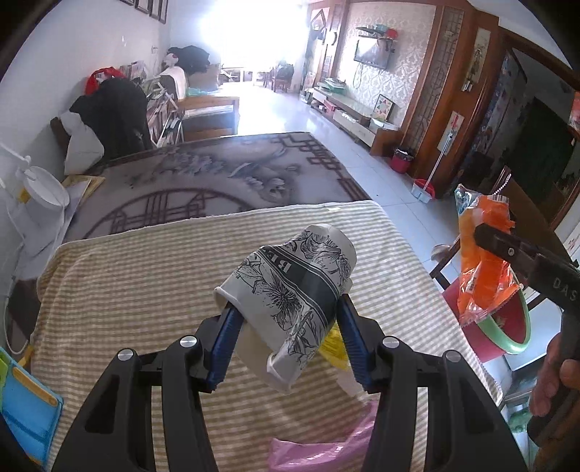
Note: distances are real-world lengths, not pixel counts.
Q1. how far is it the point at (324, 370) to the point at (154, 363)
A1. about 22.3 cm

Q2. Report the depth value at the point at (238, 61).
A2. about 374.8 cm

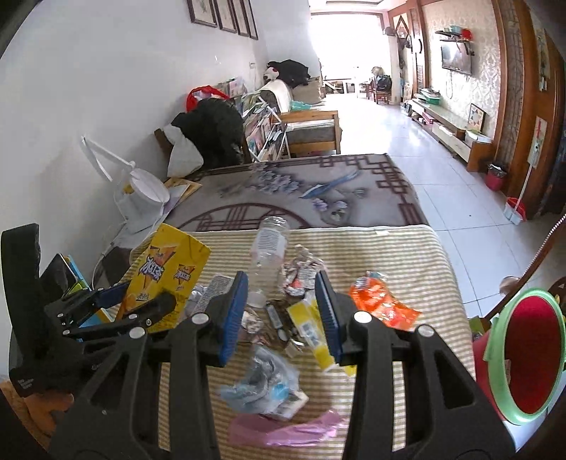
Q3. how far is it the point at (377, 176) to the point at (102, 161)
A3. about 81.5 cm

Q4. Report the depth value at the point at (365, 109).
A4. about 360.3 cm

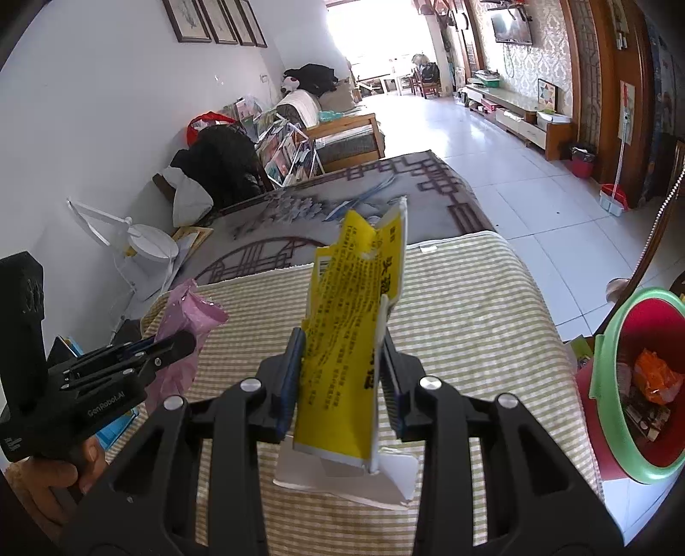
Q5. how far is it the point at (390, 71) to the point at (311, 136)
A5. about 383.6 cm

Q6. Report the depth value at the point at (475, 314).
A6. about 29.2 cm

